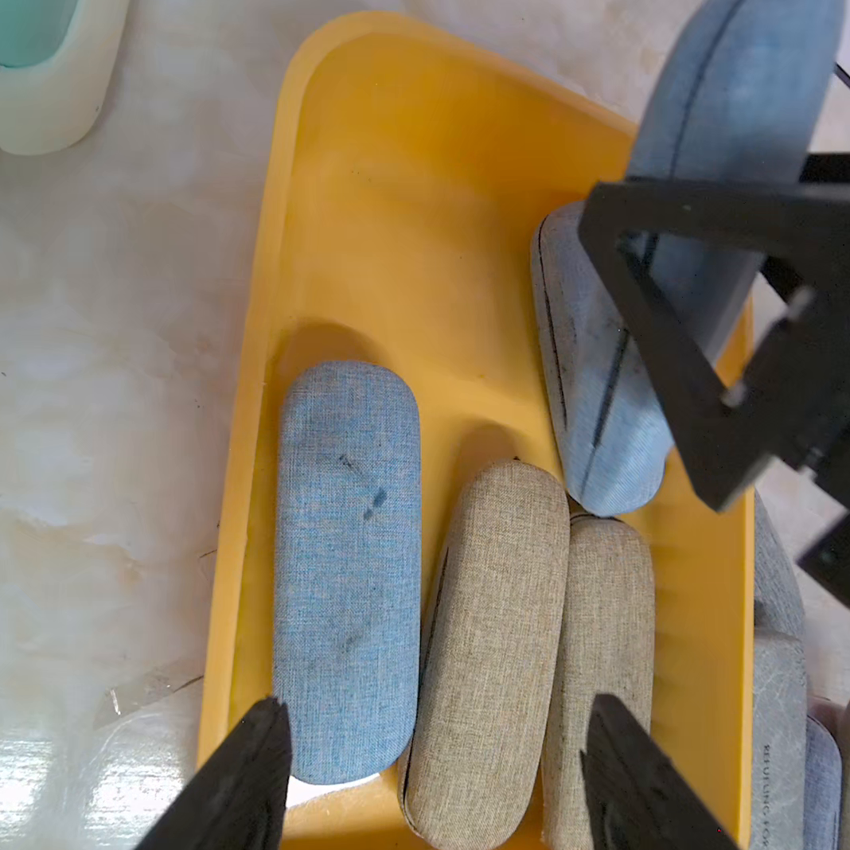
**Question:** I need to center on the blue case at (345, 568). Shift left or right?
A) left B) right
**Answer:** A

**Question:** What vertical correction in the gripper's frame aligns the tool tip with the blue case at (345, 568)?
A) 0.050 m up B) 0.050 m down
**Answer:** B

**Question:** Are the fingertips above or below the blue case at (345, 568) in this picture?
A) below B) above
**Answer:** A

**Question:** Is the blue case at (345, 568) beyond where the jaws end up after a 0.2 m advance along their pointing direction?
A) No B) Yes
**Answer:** A

